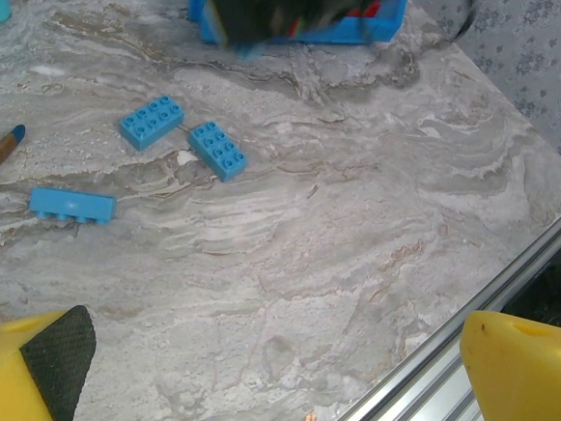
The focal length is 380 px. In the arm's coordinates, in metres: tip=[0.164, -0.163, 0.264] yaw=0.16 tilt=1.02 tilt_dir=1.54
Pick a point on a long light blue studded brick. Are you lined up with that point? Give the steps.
Long light blue studded brick: at (144, 126)
Going straight down, the gripper lands at: (180, 392)
Gap right in the picture: about -0.068 m
Gap up in the picture: about 0.240 m
Picture right, in the arm's axes = (cos(yaw), sin(yaw)) = (cos(0.16), sin(0.16)) = (0.987, 0.159)
Picture up, in the arm's axes = (-sin(yaw), cos(yaw)) = (-0.159, 0.987)
Move = gap right * picture right + gap up * picture up = -0.068 * (0.987, 0.159) + 0.240 * (-0.159, 0.987) = (-0.105, 0.226) m
Target = tip + move = (0.164, -0.163) + (-0.105, 0.226) = (0.059, 0.063) m
Distance to move = sqrt((-0.105)^2 + 0.226^2) = 0.249 m
Lined up (within 0.02 m)? 0.249 >= 0.02, so no
